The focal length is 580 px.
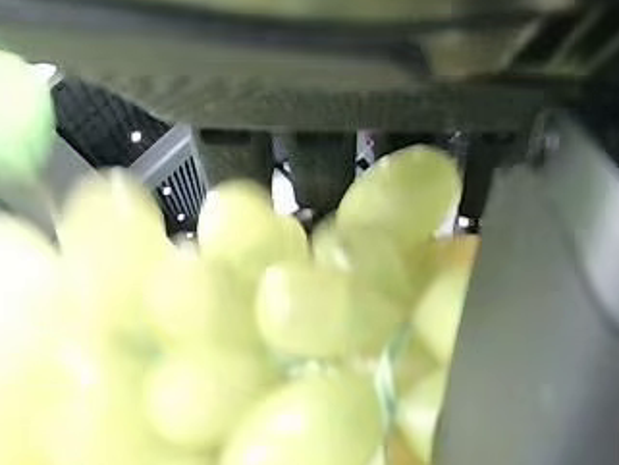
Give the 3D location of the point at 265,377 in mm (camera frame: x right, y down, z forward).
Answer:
(-7, 22, 89)

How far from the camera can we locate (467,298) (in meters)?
0.077

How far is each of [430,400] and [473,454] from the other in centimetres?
1.7

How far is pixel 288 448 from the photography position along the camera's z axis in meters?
0.081

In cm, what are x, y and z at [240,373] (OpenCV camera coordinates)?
(-1.0, 2.1, 8.8)

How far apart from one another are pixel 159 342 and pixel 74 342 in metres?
0.013

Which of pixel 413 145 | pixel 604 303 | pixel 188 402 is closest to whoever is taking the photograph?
pixel 604 303

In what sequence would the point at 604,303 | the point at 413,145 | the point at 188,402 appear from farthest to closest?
the point at 413,145
the point at 188,402
the point at 604,303

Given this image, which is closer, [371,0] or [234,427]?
[371,0]

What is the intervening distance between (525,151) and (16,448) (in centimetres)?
8.4

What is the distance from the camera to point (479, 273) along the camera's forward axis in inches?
2.93

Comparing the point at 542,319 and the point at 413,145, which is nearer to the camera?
the point at 542,319

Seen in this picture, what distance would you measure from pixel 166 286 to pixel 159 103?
27 mm

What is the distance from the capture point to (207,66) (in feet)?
0.211

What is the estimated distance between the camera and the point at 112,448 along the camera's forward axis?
0.084 m

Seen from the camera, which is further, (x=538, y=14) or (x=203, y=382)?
(x=203, y=382)

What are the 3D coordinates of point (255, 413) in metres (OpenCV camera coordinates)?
(-0.008, 0.027, 0.085)

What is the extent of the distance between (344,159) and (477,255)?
0.059m

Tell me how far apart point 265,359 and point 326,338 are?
0.010m

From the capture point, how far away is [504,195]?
2.74 inches

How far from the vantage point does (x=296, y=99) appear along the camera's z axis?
89 millimetres

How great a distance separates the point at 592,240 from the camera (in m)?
0.051

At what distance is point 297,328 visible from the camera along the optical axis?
0.088 meters
